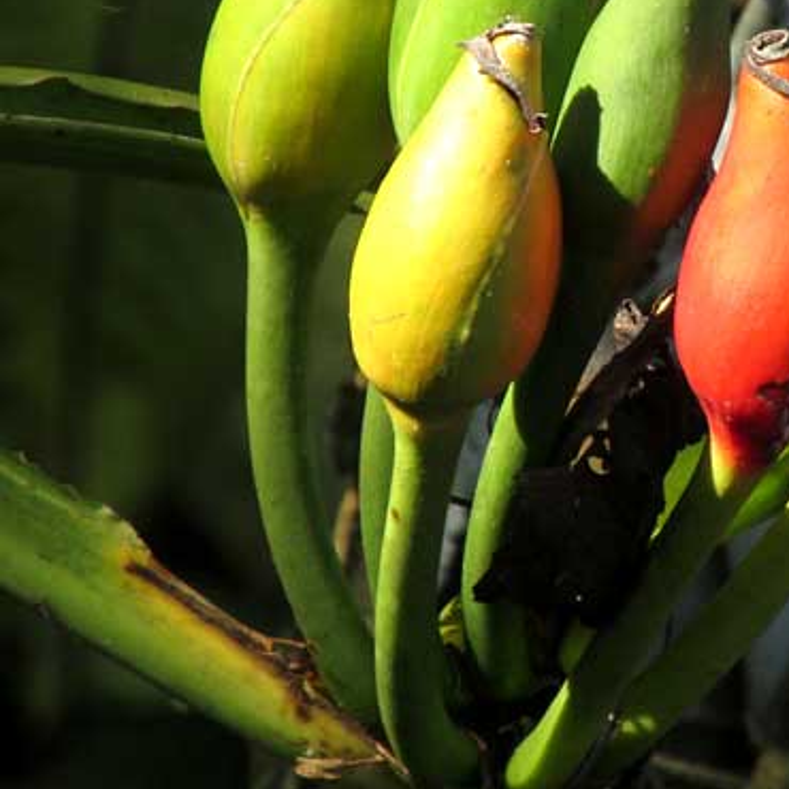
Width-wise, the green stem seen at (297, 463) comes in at 1.1 cm.
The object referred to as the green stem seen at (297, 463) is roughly 9.4 cm long.
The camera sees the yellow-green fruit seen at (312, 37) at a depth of 53.6 cm.
